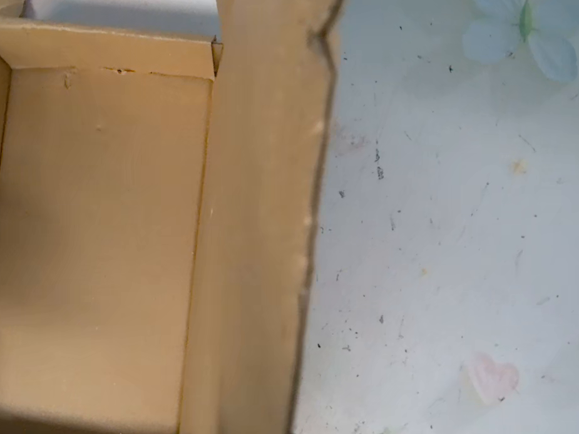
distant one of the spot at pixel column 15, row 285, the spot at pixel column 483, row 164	the spot at pixel column 483, row 164
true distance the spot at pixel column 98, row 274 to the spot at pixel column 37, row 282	46 millimetres
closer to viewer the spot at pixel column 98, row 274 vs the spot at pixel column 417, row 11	the spot at pixel column 98, row 274
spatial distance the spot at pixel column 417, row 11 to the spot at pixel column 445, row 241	167 millimetres
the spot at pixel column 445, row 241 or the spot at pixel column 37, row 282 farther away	the spot at pixel column 445, row 241
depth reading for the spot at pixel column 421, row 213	335 millimetres
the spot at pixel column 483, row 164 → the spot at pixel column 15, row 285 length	361 millimetres
